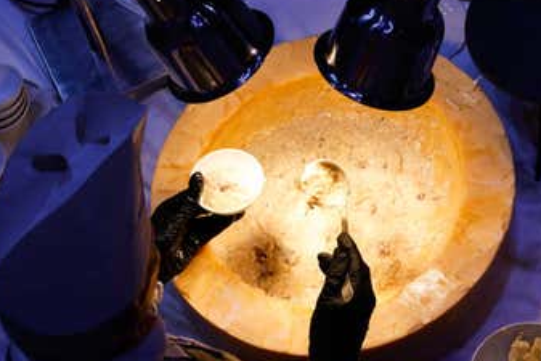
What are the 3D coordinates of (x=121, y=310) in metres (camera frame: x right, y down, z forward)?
(-0.18, 0.16, 1.28)

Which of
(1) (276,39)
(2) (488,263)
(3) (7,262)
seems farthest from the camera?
(1) (276,39)

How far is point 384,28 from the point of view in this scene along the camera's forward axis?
4.24 ft

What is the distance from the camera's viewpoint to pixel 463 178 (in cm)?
187

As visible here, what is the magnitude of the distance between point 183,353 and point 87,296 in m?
0.33

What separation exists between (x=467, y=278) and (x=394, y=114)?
45 cm

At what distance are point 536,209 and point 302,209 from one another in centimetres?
44

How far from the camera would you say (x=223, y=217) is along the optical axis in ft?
6.16

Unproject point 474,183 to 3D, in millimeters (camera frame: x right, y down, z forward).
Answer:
(363, 6, 1845)

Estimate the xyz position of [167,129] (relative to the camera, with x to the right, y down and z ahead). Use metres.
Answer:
(-0.21, -0.11, 2.14)

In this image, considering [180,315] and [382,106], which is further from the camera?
[180,315]

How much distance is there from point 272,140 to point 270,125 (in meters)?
0.03

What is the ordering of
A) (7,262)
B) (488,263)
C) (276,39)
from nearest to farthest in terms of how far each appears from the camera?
(7,262)
(488,263)
(276,39)

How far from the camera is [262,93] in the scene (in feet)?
6.68

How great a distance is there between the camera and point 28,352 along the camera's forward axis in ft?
4.29

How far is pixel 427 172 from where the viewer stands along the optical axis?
79.0 inches

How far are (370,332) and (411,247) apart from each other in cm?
26

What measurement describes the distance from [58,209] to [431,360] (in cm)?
88

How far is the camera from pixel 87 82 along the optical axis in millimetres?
2167

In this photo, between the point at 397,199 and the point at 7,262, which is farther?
the point at 397,199

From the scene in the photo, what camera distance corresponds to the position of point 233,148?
2.01m

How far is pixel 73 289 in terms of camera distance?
4.10ft

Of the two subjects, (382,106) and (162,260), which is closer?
(382,106)
